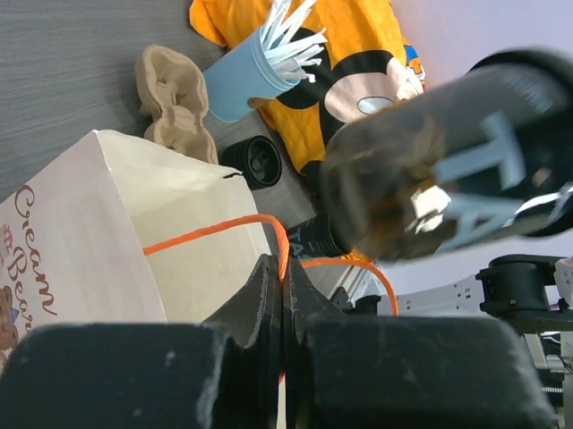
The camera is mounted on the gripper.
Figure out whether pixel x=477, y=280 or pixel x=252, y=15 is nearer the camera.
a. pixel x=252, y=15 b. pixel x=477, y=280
b
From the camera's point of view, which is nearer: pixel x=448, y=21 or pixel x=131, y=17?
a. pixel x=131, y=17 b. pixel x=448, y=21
a
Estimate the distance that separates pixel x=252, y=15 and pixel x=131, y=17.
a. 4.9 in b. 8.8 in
b
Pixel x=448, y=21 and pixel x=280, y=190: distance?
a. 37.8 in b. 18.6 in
b
